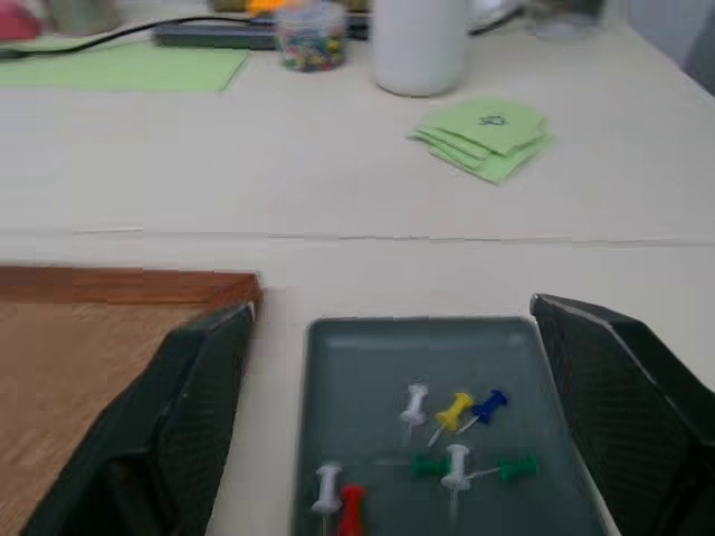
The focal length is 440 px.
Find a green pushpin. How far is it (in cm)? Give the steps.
Pixel: (422, 466)
Edge pixels: (411, 465), (449, 467)
Apparent size = √((449 - 411)² + (467 - 465)²) = 38 px
Physical size ≈ 1.5 cm
Depth = focal length × physical size / apparent size = 440 × 1.5 / 38 = 17.4 cm
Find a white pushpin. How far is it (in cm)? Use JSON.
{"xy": [413, 415], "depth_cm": 18.1}
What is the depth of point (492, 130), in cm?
31.8
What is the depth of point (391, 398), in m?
0.191
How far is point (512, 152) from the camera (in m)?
0.306
